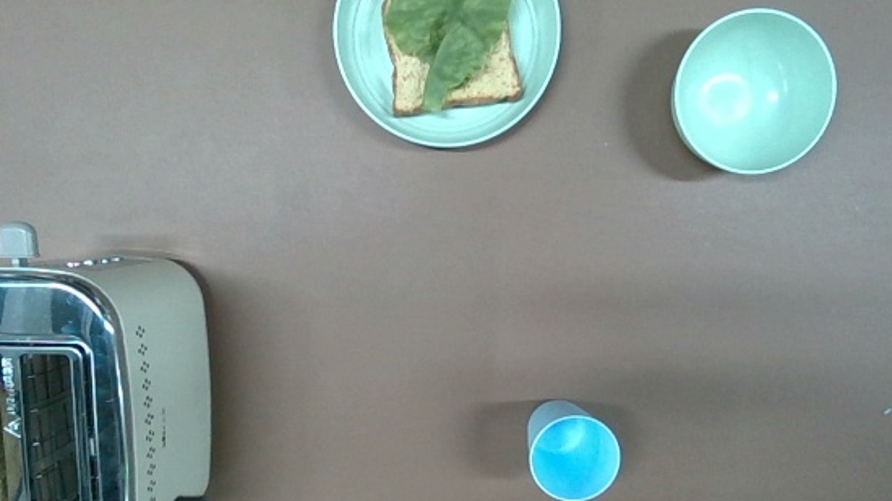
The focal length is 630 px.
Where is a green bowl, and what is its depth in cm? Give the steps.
Location: (756, 80)
Edges: (685, 56), (826, 127)
Apparent size = √((826 − 685)² + (127 − 56)²) = 158 px
Actual size ≈ 13.1 cm
Distance = focal length × actual size / apparent size = 630 × 13.1 / 158 = 52.2 cm
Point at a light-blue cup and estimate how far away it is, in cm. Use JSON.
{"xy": [576, 453], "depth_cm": 58.1}
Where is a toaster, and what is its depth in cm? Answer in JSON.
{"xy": [93, 344], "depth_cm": 42.9}
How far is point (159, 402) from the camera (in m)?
0.487
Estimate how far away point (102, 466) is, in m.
0.442
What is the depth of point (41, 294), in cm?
42.5
